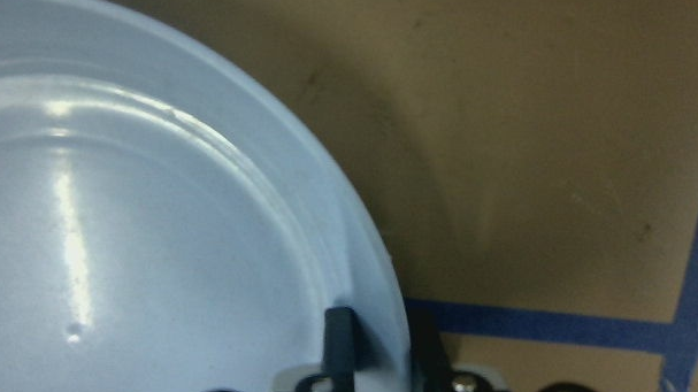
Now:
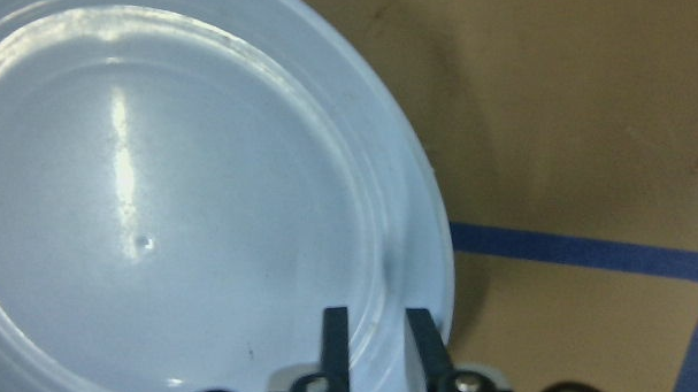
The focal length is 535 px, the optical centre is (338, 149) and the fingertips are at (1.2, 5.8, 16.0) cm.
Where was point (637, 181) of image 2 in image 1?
[584, 249]
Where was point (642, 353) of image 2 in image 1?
out of view
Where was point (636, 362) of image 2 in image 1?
out of view
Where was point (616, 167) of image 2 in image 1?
[563, 235]
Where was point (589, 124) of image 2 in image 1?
[533, 191]
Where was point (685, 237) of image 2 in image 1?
[638, 307]
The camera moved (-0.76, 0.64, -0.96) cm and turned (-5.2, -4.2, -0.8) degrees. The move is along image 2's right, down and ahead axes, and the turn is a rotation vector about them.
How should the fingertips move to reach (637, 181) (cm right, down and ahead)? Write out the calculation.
Match in image 1: (584, 249)
Lens distortion: small
Corrected for the turn = (584, 249) rotated by (5.2, 4.2, 0.8) degrees = (628, 206)
Disparity in y = 206 - 181 = 25 px
Pixels from centre = 206 - 149 = 57 px
Depth = (focal length · move down - pixels from centre · move ahead) / disparity = (535 · 0.64 - 57 · (-0.96)) / 25 = (342.4 - (-54.72)) / 25 = 397.12 / 25 = 15.9 cm
Right of the camera = (x - centre x) · depth / focal length = (637 - 338) · 15.9 / 535 = 8.9 cm
Down from the camera = (y - centre y) · depth / focal length = (181 - 149) · 15.9 / 535 = 1.0 cm
Offset = (right, down, depth) - fingertips = (8.9, 1.0, 15.9) - (1.2, 5.8, 16.0) = (7.7, -4.8, -0.1) cm
Between the fingers? no
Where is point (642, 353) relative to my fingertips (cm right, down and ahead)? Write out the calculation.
Match in image 1: out of view, so can't triangulate
Depth ≈ 17.2 cm
Right of the camera = (x - centre x) · depth / focal length = (642 - 338) · 17.2 / 535 = 9.8 cm
Down from the camera = (y - centre y) · depth / focal length = (353 - 149) · 17.2 / 535 = 6.6 cm
Offset = (right, down, depth) - fingertips = (9.8, 6.6, 17.2) - (1.2, 5.8, 16.0) = (8.6, 0.8, 1.2) cm
Between the fingers? no
